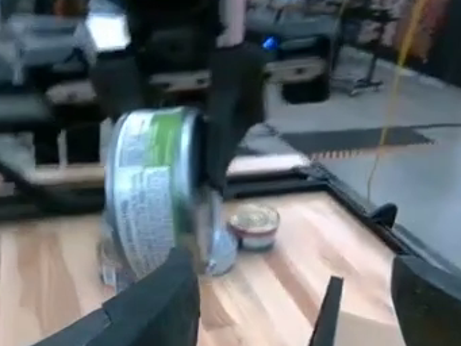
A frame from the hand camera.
- Estimate how far the tin seen at (161, 218) sits to the left or right of the gripper tips. Use millimeters. Roughly is fine. Count left as positive.
= 55
- Distance the end effector must still advance to draw level with the tin seen at (161, 218) (millimeters)? Roughly is fine.
= 81
